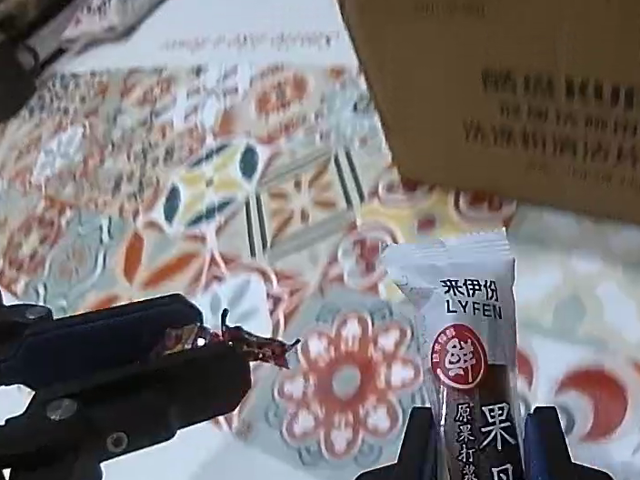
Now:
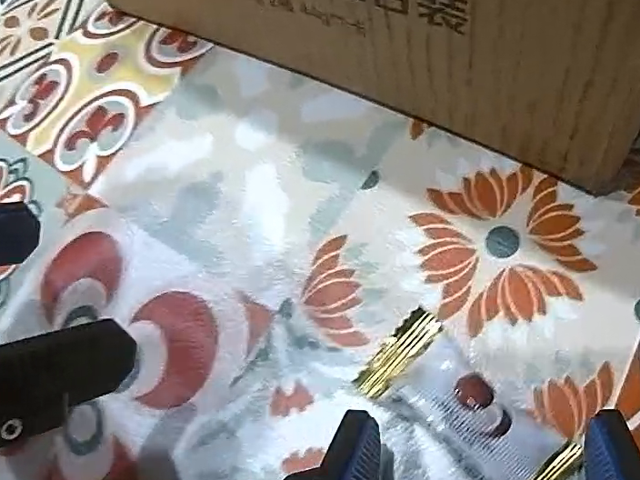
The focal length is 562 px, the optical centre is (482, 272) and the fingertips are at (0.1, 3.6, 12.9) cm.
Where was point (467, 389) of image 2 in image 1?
out of view
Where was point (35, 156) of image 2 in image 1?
[397, 302]
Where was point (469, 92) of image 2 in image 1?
out of view
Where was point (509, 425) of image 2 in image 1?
out of view
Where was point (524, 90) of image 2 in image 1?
out of view
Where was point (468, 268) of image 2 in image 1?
out of view
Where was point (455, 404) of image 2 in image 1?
out of view
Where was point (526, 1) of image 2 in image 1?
out of view
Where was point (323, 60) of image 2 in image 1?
[625, 208]
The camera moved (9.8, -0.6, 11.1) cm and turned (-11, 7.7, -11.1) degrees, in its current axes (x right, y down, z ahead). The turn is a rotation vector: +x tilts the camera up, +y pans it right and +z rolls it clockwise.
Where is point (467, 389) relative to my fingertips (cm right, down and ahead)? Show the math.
Same point in image 1: out of view, so can't triangulate
Estimated depth ≈ 13.3 cm
Right of the camera = (x − centre x) × depth ÷ focal length = (467 − 482) × 13.3 ÷ 562 = -0.4 cm
Down from the camera = (y − centre y) × depth ÷ focal length = (389 − 272) × 13.3 ÷ 562 = 2.8 cm
Offset = (right, down, depth) − fingertips = (-0.4, 2.8, 13.3) − (0.1, 3.6, 12.9) = (-0.5, -0.8, 0.4) cm
Between the fingers? maybe
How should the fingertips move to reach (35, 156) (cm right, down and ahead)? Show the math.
Same point in image 1: (397, 302)
Lens distortion: too large to triangulate
Estimated depth ≈ 16.5 cm
Right of the camera ≈ -17.5 cm
Down from the camera ≈ -4.5 cm
Offset = (right, down, depth) − fingertips = (-17.5, -4.5, 16.5) − (0.1, 3.6, 12.9) = (-17.6, -8.1, 3.6) cm
Between the fingers? no
